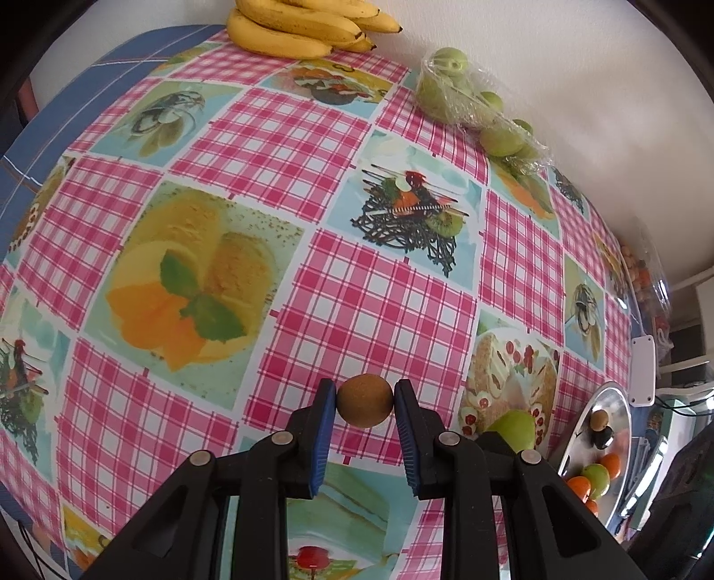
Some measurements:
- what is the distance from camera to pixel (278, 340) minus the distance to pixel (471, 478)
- 87 millimeters
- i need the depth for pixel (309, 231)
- 163 millimeters
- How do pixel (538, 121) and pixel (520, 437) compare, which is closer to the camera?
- pixel (520, 437)
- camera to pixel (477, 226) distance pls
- 210 millimeters
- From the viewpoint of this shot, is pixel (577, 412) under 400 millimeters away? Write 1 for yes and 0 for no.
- 1
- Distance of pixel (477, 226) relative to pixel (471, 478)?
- 205 millimeters
